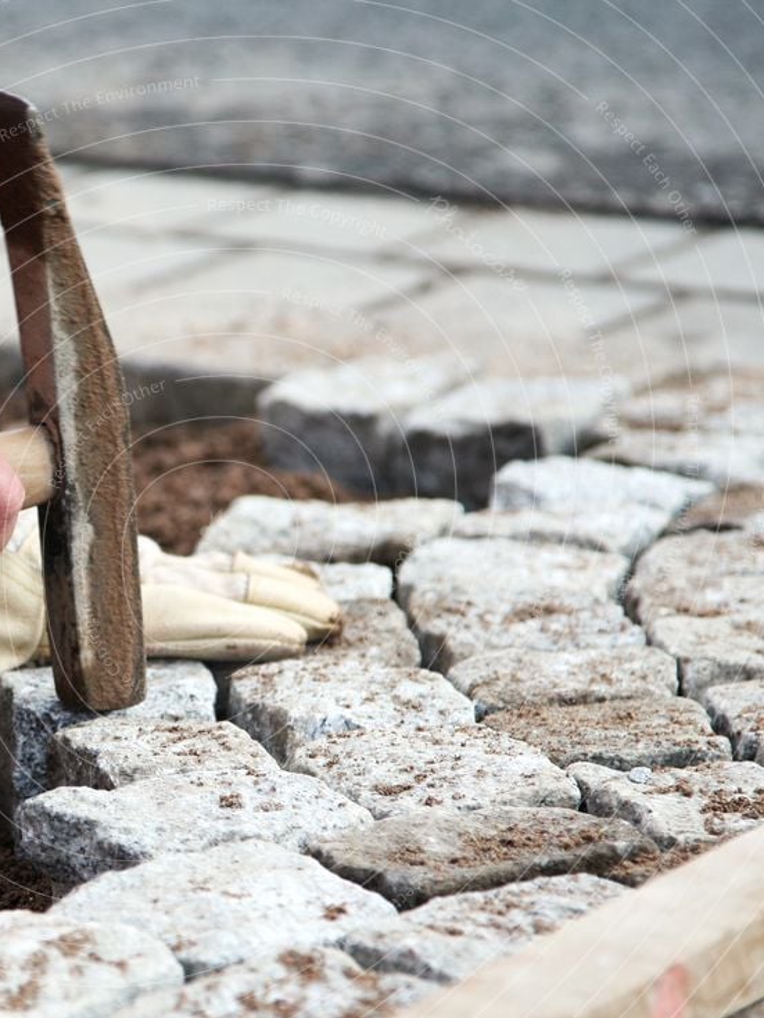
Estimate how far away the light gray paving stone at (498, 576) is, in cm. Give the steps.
Endpoints: (397, 570), (627, 573)
Actual size ≈ 38.7 cm
Apparent size = √((627 - 397)² + (573 - 570)²) = 230 px
Focal length ≈ 3220 px
Distance = focal length × actual size / apparent size = 3220 × 38.7 / 230 = 541.8 cm
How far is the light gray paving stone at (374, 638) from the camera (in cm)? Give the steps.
Endpoints: (327, 653), (420, 653)
Actual size ≈ 14.3 cm
Apparent size = 420 - 327 = 93 px
Distance = focal length × actual size / apparent size = 3220 × 14.3 / 93 = 495.1 cm
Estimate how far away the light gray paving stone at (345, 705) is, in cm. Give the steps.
Endpoints: (234, 722), (446, 679)
Actual size ≈ 29.8 cm
Apparent size = √((446 - 234)² + (722 - 679)²) = 216 px
Distance = focal length × actual size / apparent size = 3220 × 29.8 / 216 = 444.2 cm
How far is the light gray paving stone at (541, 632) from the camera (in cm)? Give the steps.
Endpoints: (417, 640), (623, 608)
Actual size ≈ 32.4 cm
Apparent size = √((623 - 417)² + (640 - 608)²) = 208 px
Distance = focal length × actual size / apparent size = 3220 × 32.4 / 208 = 501.6 cm
